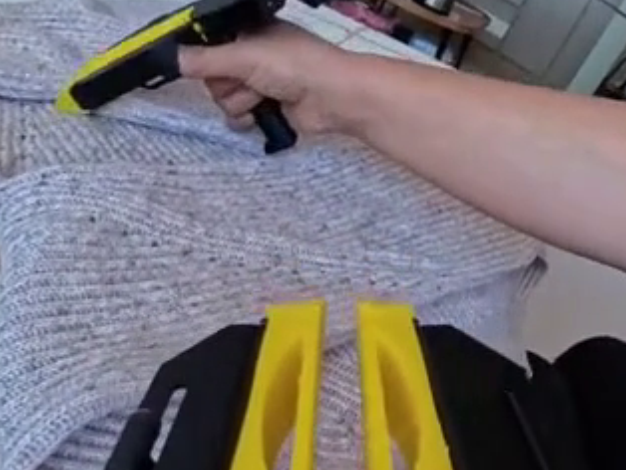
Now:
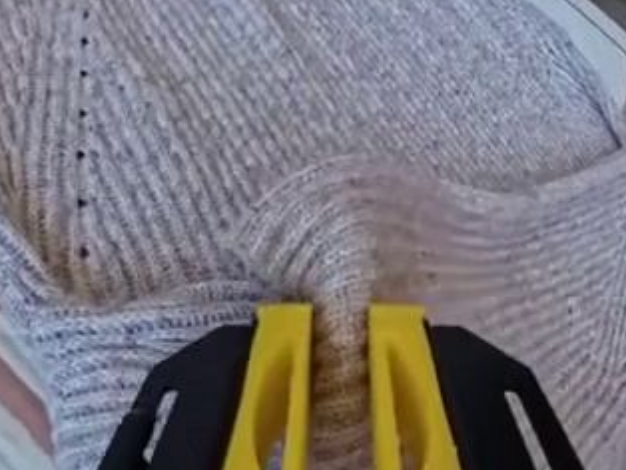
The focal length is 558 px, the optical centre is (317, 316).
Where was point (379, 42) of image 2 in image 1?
hidden
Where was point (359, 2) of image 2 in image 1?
hidden
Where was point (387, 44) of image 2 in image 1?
hidden
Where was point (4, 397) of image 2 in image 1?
out of view
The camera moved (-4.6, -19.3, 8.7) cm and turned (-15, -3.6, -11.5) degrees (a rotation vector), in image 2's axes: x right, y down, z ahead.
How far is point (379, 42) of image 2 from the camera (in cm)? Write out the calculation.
Match in image 1: hidden, so can't triangulate
Depth by eye ~ 38.9 cm
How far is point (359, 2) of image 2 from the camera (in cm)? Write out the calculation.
Match in image 1: hidden, so can't triangulate
Depth by eye ~ 40.3 cm
